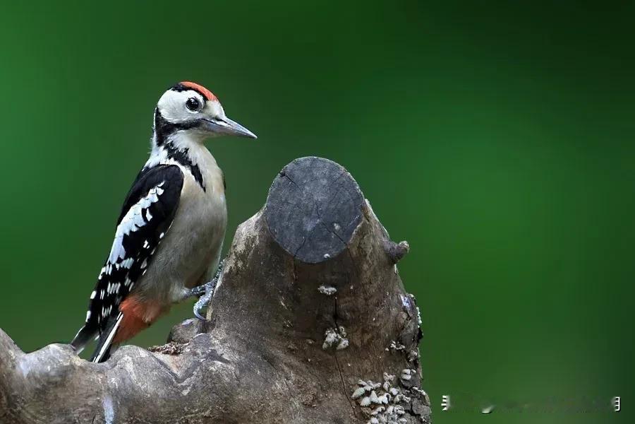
What's the spatial distance between the woodpecker seen at (164,223) and the spot at pixel (154,245)? (in centimetres) Use a full sentence.
The spot at pixel (154,245) lies at a distance from the woodpecker seen at (164,223) of about 1.5 centimetres.
Estimate how far from the lens the woodpecker seen at (164,223) is. (in centimetres) Use a full sentence.
The woodpecker seen at (164,223) appears at a camera distance of 79.3 centimetres.
distance the spot at pixel (207,360) and the spot at pixel (430,349)
(in centimetres) Use a full sentence.
Measured point to point, the spot at pixel (207,360) and the spot at pixel (430,349) are 39.9 centimetres apart.
how far away is the spot at pixel (154,245) from the camera in this shot
(in centimetres) Use a full sentence.
The depth at the spot at pixel (154,245) is 79.6 centimetres.
